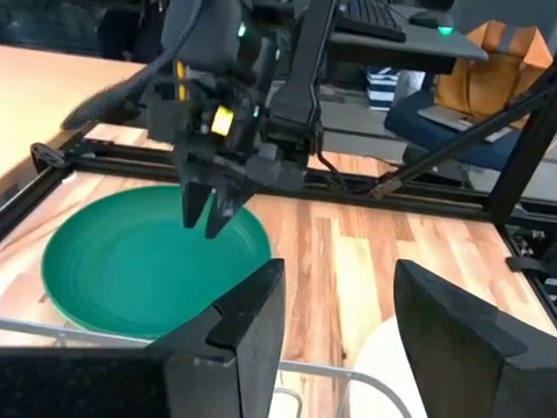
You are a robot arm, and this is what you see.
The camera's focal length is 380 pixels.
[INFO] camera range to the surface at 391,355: 37.3cm
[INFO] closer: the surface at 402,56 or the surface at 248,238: The surface at 248,238
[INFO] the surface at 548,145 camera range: 53.5cm
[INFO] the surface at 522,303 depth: 48.3cm
